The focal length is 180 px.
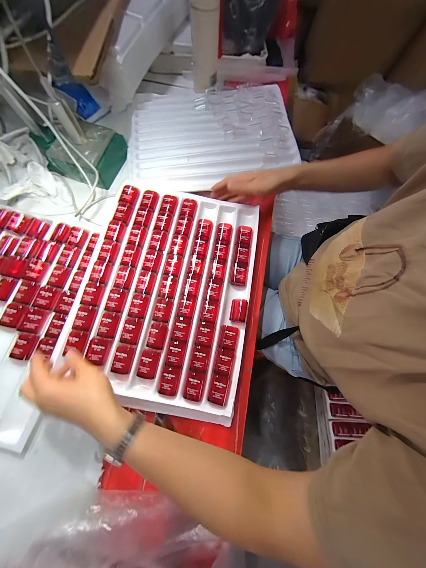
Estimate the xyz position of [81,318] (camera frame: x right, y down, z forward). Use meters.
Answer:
(-0.221, 0.058, 0.307)

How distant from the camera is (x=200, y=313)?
1.062 ft

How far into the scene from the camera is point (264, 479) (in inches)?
7.48

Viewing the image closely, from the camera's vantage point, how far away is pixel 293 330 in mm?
364

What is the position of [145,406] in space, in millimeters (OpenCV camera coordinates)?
(-113, 203, 304)

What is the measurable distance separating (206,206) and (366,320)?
0.34m

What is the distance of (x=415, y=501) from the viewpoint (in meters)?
0.12

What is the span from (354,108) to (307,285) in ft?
3.33

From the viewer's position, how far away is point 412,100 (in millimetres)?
683

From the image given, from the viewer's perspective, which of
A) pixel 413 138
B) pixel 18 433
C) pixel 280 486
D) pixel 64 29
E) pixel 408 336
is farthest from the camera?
pixel 64 29

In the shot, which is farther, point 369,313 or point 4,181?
point 4,181

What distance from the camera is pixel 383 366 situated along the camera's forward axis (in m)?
0.18

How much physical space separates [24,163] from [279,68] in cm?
71.8

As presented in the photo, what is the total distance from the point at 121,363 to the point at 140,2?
766 mm

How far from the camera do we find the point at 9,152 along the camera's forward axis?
1.351ft

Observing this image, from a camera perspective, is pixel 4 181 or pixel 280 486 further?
pixel 4 181

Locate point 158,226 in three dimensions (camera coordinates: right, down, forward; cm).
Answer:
(-10.8, -11.3, 36.0)

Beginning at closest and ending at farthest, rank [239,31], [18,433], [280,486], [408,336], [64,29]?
[408,336] < [280,486] < [18,433] < [64,29] < [239,31]

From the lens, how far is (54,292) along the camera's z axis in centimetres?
34.2

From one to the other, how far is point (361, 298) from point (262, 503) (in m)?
0.23

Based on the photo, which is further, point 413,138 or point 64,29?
point 64,29

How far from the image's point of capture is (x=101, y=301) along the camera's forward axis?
324 mm

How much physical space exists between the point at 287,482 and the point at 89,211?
1.821 feet
